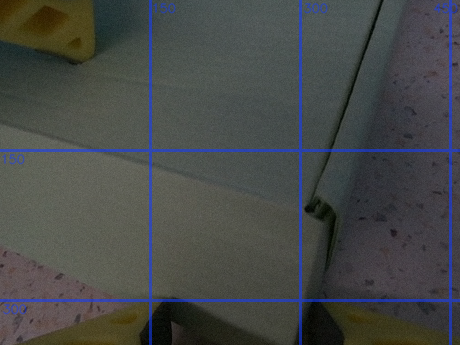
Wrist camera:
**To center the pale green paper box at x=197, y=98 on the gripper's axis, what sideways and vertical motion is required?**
11 millimetres left, 52 millimetres up

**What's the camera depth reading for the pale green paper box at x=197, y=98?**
87 millimetres

